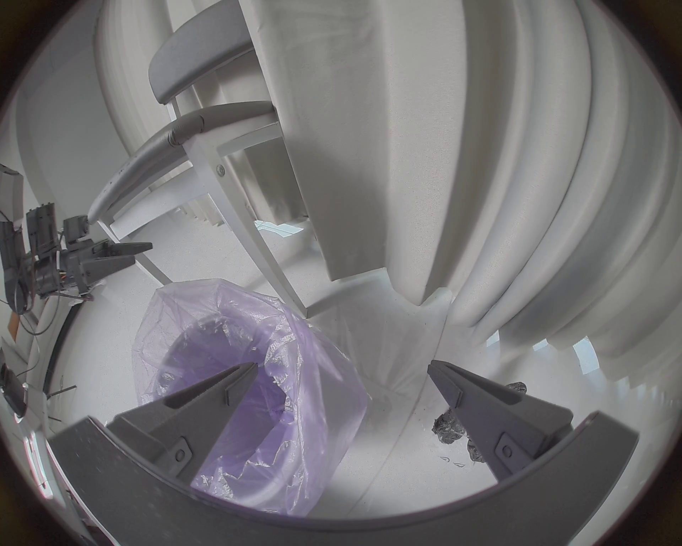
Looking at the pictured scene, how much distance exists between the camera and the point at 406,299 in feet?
1.355

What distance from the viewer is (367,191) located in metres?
0.311

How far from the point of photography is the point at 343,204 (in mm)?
328

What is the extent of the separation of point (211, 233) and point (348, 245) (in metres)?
0.840

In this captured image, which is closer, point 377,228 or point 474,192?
point 474,192

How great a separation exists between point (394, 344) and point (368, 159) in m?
0.367

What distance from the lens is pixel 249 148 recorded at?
0.461 metres

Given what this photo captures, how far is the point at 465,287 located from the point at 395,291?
19.4 cm

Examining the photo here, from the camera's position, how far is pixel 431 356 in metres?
0.350

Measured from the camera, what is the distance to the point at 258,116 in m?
0.242

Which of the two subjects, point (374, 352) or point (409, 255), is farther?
point (374, 352)

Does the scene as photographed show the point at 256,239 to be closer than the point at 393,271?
Yes

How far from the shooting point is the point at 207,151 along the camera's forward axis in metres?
0.156

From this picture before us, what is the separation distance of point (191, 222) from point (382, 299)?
131.5 cm

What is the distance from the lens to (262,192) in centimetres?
57.9

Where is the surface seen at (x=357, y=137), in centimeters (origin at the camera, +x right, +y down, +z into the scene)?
(2.6, -20.3, 23.8)

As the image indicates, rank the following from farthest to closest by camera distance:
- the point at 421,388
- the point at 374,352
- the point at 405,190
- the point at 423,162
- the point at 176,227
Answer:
the point at 176,227
the point at 374,352
the point at 421,388
the point at 405,190
the point at 423,162

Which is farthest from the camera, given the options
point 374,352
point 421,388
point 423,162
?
point 374,352

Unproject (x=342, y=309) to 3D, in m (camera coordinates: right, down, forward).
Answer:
(0.006, 0.092, 0.459)

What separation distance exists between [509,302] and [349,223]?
0.311m

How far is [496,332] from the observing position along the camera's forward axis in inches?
13.21

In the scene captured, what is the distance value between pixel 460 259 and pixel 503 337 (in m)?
0.192

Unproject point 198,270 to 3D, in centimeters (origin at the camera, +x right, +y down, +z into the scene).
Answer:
(-61.4, -1.1, 67.3)
